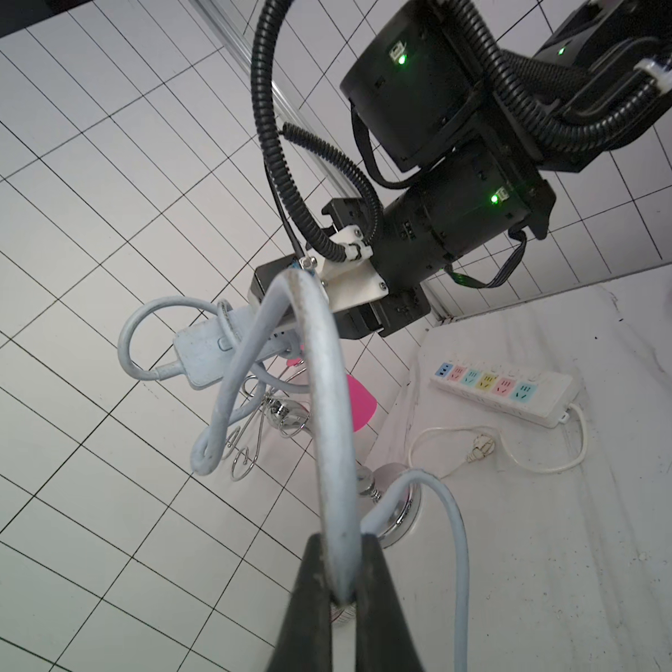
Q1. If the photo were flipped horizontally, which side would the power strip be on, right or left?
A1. left

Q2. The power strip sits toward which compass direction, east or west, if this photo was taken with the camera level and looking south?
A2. west

